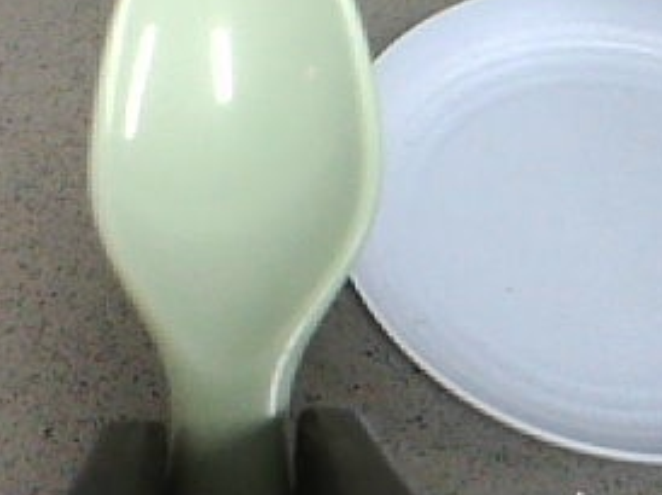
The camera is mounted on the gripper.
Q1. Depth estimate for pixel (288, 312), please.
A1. It's about 12.7cm away.

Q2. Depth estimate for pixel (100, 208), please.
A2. It's about 12.8cm away.

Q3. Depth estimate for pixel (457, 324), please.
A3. It's about 45.0cm away.

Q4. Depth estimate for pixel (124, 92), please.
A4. It's about 13.2cm away.

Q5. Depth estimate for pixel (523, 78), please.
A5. It's about 51.8cm away.

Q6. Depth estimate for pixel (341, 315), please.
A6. It's about 46.0cm away.

